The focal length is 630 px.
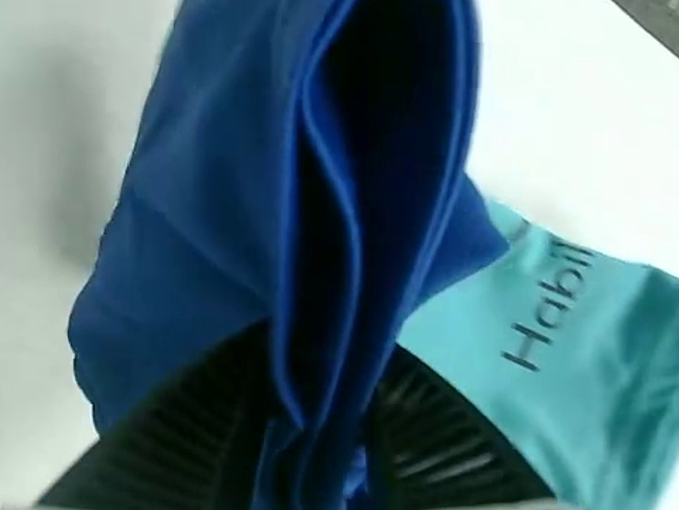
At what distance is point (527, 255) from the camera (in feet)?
1.04

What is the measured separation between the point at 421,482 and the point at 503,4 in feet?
0.99

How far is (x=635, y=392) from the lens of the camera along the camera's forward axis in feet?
1.07

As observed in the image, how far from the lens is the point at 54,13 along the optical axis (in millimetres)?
266

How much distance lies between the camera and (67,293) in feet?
0.87

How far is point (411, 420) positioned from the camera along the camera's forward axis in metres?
0.10

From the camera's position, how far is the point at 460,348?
30.1 cm

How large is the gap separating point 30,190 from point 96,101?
4.6 centimetres

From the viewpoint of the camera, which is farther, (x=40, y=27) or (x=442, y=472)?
(x=40, y=27)

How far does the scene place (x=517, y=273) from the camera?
0.31m

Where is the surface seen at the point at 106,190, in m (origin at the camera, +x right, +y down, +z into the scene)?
(-0.098, -0.027, 0.270)

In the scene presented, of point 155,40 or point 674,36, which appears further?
point 674,36

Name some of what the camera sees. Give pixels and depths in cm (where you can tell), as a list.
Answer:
- blue shirt (290, 161)
- teal shirt (586, 375): 32.0 cm

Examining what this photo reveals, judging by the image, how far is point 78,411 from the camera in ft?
0.86

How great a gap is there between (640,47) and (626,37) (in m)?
0.01

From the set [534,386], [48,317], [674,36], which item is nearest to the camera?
[48,317]

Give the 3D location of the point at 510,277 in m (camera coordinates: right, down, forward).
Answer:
(0.084, 0.011, 0.313)
